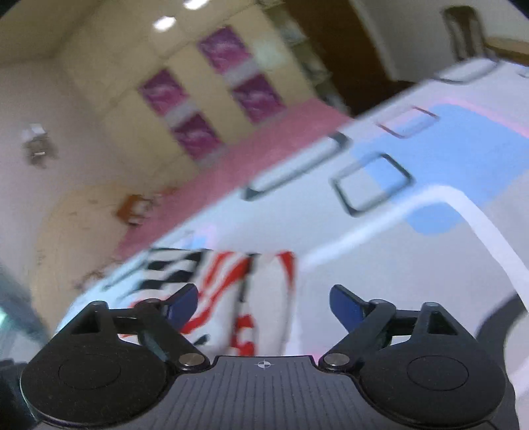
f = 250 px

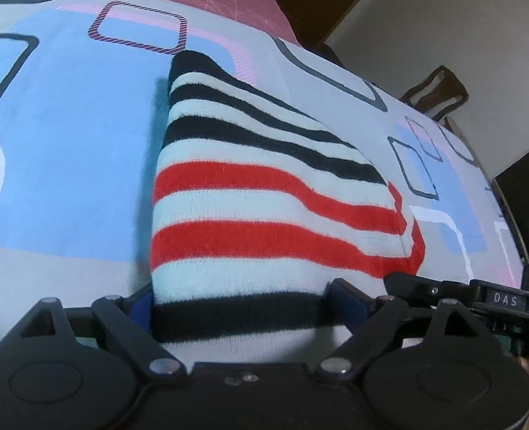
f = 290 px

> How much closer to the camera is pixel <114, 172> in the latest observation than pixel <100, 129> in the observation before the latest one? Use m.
1.95m.
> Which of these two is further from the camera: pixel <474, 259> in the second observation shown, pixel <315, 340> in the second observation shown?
Pixel <474, 259> in the second observation shown.
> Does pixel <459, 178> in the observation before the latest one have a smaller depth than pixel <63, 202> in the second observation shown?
Nope.
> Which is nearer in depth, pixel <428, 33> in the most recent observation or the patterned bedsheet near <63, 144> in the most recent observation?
The patterned bedsheet near <63, 144> in the most recent observation.
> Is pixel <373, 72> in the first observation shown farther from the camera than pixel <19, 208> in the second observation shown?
Yep.
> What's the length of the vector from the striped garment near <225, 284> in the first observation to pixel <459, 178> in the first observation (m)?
0.33m.
